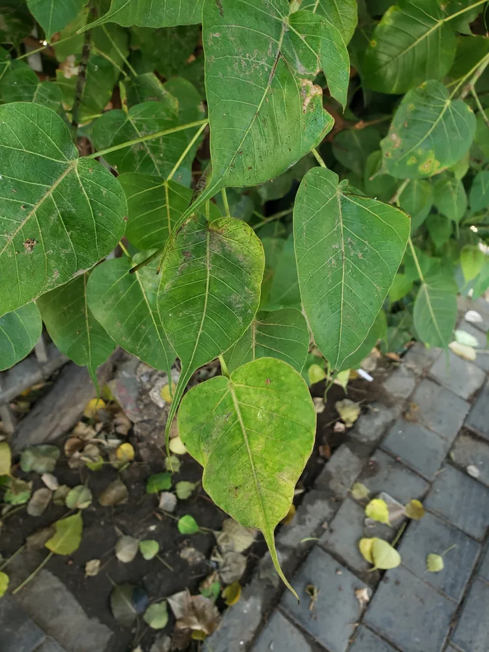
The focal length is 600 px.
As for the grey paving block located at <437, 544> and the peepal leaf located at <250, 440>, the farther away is the grey paving block.
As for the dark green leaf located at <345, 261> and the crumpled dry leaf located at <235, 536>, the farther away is the crumpled dry leaf.
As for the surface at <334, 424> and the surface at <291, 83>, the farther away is the surface at <334, 424>.
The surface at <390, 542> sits 94.2 cm from the camera.
